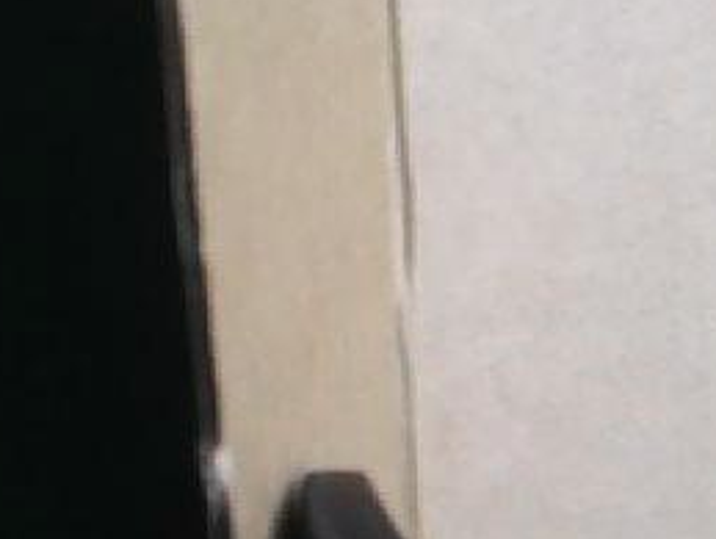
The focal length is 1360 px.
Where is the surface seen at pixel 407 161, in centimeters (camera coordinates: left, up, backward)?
(-0.7, 1.5, -18.4)

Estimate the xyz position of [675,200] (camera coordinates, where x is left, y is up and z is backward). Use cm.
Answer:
(-4.7, 1.0, -20.7)

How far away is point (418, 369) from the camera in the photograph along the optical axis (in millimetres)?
190

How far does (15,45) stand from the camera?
0.152 m

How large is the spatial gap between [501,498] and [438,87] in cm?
6.1

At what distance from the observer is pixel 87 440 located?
0.164 m

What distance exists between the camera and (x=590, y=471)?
20.7 centimetres

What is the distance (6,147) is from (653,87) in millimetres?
96

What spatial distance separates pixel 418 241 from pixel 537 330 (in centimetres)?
2.5

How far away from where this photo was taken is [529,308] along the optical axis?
7.77 inches

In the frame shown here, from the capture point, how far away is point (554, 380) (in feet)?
0.661

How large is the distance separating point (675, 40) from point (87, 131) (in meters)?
0.091

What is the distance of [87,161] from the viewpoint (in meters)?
0.158

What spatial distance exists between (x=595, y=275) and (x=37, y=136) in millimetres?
87

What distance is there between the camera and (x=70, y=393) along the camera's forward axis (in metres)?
0.162

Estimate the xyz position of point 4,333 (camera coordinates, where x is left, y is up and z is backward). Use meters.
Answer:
(0.041, -0.007, -0.157)

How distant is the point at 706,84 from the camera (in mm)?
206
